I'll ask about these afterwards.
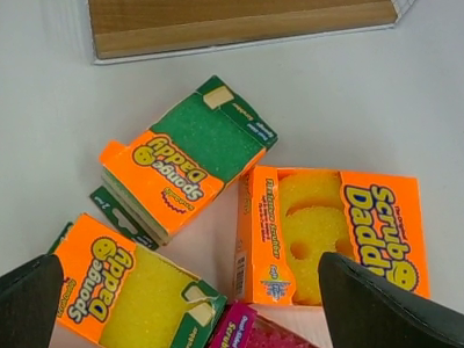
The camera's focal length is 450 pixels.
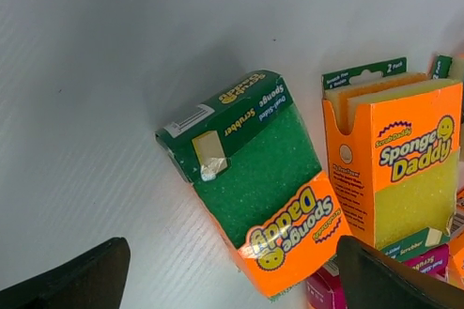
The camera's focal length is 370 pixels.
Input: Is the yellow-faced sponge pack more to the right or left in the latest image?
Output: Right.
